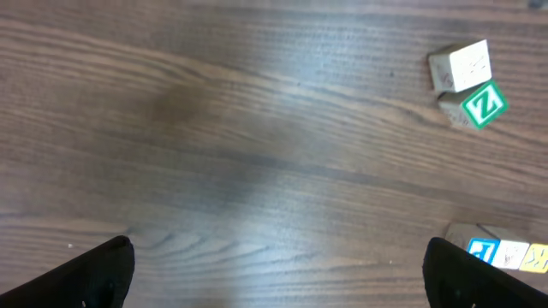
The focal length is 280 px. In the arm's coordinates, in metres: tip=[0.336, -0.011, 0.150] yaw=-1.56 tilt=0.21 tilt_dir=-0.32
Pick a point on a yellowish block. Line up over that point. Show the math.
Yellowish block: pixel (535, 260)
Where the gripper would land: (261, 146)
Error right in the picture ≈ 0.262 m
Error up in the picture ≈ -0.106 m
Picture right, in the arm's axes = (cos(yaw), sin(yaw)) = (cos(-1.56), sin(-1.56)) = (0.011, -1.000)
Picture up, in the arm's axes = (-sin(yaw), cos(yaw)) = (1.000, 0.011)
Move = error right * picture right + error up * picture up = 0.262 * (0.011, -1.000) + (-0.106) * (1.000, 0.011) = (-0.103, -0.263) m
New position = tip + move = (0.336, -0.011) + (-0.103, -0.263) = (0.233, -0.274) m
Distance to move = sqrt((-0.103)^2 + (-0.263)^2) = 0.282 m
Lined up to begin with (within 0.02 m)? 0.282 >= 0.02, so no
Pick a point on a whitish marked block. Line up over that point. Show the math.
Whitish marked block: pixel (459, 63)
Where the gripper would land: (261, 146)
Error right in the picture ≈ 0.149 m
Error up in the picture ≈ 0.072 m
Picture right, in the arm's axes = (cos(yaw), sin(yaw)) = (cos(-1.56), sin(-1.56)) = (0.011, -1.000)
Picture up, in the arm's axes = (-sin(yaw), cos(yaw)) = (1.000, 0.011)
Move = error right * picture right + error up * picture up = 0.149 * (0.011, -1.000) + 0.072 * (1.000, 0.011) = (0.074, -0.148) m
New position = tip + move = (0.336, -0.011) + (0.074, -0.148) = (0.410, -0.159) m
Distance to move = sqrt(0.074^2 + (-0.148)^2) = 0.165 m
Lined up to begin with (within 0.02 m)? 0.165 >= 0.02, so no
